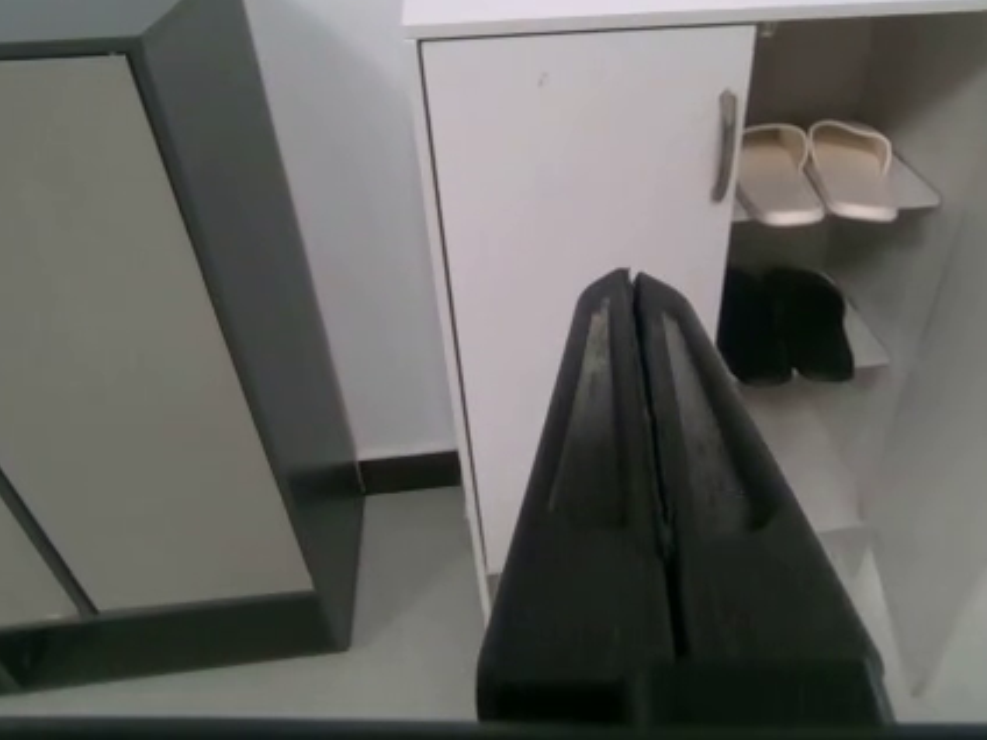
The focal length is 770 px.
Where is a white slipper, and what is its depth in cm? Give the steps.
Location: (848, 147)
Edge pixels: (808, 172), (888, 172)
Apparent size = 888 − 808 = 80 px
Physical size ≈ 8.5 cm
Distance from the camera = focal length × physical size / apparent size = 770 × 8.5 / 80 = 81.8 cm
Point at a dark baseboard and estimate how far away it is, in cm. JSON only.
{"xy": [399, 473], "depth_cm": 114.8}
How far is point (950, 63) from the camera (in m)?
0.71
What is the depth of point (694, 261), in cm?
67.4
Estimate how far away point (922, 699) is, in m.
0.93
